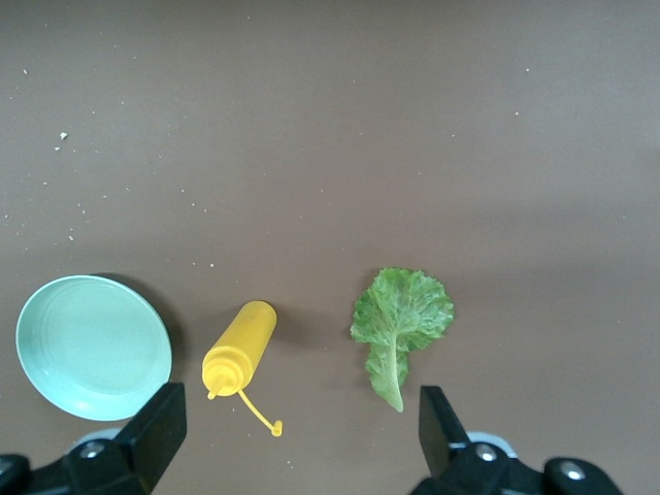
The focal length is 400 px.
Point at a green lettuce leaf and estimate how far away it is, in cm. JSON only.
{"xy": [402, 321], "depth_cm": 47.4}
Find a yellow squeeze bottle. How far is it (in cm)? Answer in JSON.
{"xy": [243, 345], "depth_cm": 37.3}
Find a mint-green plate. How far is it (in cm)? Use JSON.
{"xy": [93, 345], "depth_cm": 51.8}
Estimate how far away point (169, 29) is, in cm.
43.2
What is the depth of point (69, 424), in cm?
55.2
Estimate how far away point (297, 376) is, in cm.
51.9
